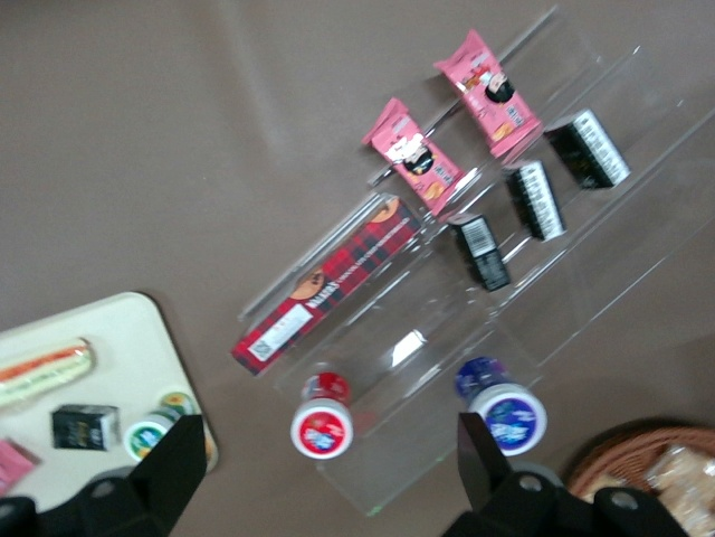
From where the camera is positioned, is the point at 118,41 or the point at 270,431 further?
the point at 270,431

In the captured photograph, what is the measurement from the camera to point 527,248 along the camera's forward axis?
54.1 centimetres

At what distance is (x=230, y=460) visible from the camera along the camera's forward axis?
1.933 feet

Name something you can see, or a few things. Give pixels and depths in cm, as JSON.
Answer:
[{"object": "sandwich", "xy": [45, 369], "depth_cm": 53.4}]

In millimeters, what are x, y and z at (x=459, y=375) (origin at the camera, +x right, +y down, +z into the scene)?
(91, 99, 401)

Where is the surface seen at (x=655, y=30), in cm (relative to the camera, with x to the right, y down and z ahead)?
(34.3, -27.9, 50.0)

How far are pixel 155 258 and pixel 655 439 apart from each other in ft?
2.19

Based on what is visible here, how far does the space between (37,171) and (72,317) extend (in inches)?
7.28

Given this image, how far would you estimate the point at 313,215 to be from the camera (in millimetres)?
533

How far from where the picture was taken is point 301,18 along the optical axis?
1.627 ft

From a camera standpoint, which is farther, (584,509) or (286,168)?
(286,168)

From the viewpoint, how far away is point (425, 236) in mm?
527

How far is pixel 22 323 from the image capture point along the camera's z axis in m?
0.55

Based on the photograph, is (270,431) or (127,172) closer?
(127,172)

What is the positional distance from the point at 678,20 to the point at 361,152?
1.312ft

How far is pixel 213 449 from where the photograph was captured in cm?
57.9

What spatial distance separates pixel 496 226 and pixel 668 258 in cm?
23.0

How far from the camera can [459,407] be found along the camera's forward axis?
1.370ft
